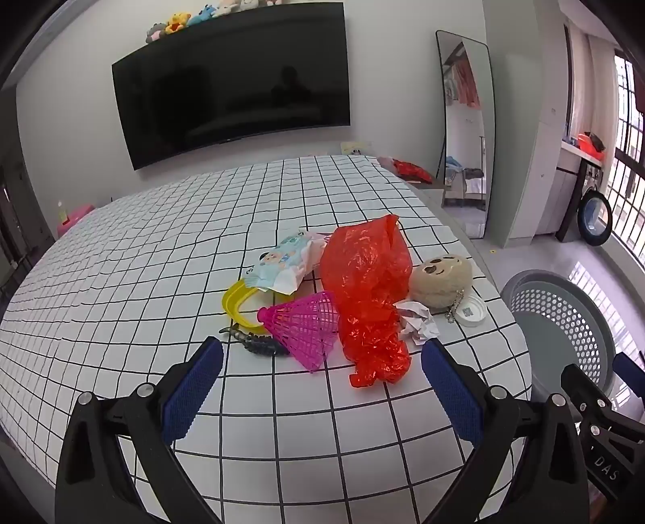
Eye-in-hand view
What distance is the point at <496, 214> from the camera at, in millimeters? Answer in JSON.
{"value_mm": 1466}
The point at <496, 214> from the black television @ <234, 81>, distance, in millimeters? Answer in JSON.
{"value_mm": 1934}
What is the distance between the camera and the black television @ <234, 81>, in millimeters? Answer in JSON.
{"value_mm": 987}
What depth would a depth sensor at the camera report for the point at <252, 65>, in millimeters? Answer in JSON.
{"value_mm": 945}
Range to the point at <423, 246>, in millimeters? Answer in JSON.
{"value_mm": 329}
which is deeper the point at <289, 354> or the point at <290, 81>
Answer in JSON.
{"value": "point at <290, 81>"}
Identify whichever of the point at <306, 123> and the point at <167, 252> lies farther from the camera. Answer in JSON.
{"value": "point at <306, 123>"}
